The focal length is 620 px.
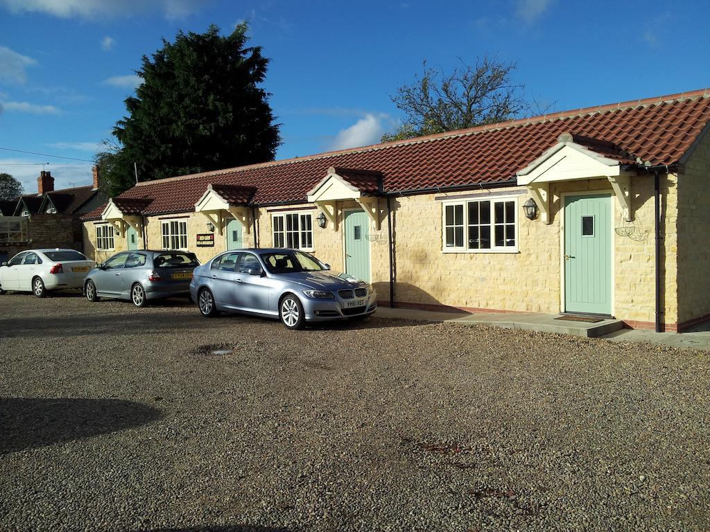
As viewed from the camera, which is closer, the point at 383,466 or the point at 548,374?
the point at 383,466

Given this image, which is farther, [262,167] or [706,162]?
[262,167]

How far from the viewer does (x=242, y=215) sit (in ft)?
60.8

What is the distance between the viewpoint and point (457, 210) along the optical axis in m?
13.3

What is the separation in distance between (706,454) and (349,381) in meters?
3.72

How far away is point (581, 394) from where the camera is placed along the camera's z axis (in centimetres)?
651

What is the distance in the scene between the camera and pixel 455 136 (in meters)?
16.0

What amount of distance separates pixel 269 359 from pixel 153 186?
800 inches

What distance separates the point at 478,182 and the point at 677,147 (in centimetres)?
373

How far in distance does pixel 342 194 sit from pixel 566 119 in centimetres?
536

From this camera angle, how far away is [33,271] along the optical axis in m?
18.6

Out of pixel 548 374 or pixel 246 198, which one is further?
pixel 246 198

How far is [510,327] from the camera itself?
10930mm

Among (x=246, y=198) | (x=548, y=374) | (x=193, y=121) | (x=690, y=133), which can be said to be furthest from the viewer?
(x=193, y=121)

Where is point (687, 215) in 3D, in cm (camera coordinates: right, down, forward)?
(561, -85, 1044)

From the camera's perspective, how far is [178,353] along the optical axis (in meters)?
9.07

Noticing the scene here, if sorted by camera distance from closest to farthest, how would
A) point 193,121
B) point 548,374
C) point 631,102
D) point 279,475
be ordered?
point 279,475 < point 548,374 < point 631,102 < point 193,121

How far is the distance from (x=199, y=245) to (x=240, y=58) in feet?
69.7

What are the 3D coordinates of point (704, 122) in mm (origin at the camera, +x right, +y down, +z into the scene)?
(6027, -2472, 10672)

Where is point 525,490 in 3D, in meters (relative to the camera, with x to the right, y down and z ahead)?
(1.14, 1.50, 4.11)

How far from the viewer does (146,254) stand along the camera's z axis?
50.9 feet

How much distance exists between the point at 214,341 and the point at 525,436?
6.08 metres

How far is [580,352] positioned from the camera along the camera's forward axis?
880 centimetres
